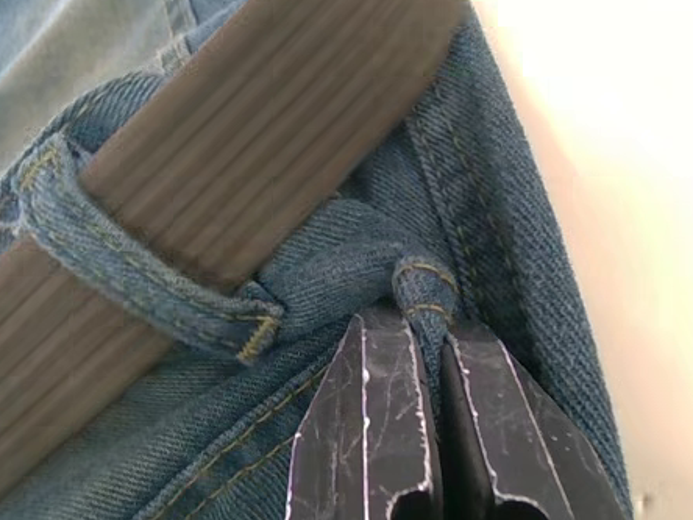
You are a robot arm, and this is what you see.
Input: please estimate depth for the belt at <264, 125>
Measure in meters. No need to be exact. Answer in JSON.
Output: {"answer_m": 0.10}
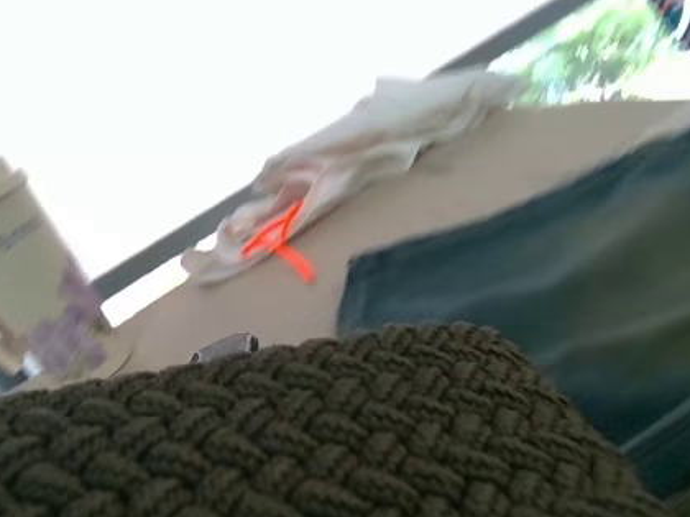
Input: please estimate depth for the weave at <211, 468>
Measure in meters. No need to be exact. Answer in JSON.
Output: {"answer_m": 0.07}
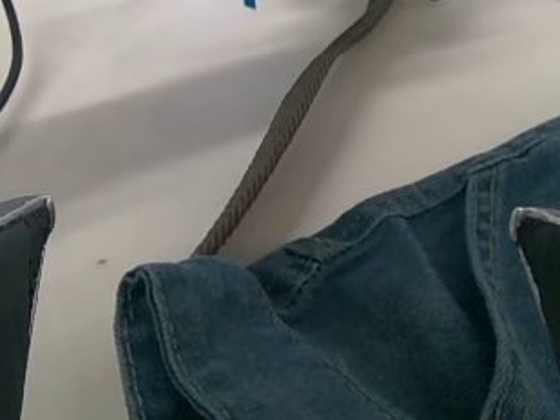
Input: please estimate depth for the denim at <477, 305>
Measure in meters. No need to be exact. Answer in JSON.
Output: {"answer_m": 0.23}
